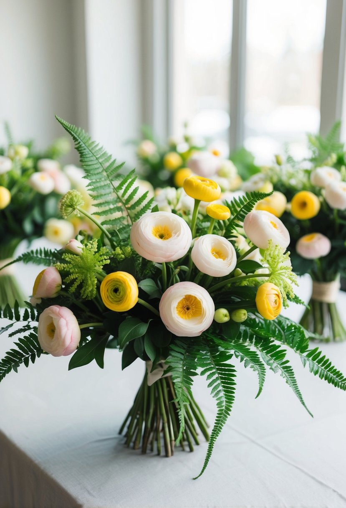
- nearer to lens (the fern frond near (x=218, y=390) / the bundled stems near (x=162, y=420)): The fern frond
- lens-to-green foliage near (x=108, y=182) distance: 0.891 metres
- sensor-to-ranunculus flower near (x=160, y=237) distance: 0.820 metres
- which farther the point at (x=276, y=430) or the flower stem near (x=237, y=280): The point at (x=276, y=430)
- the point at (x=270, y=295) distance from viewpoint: 0.816 metres
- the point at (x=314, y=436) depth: 0.980 metres
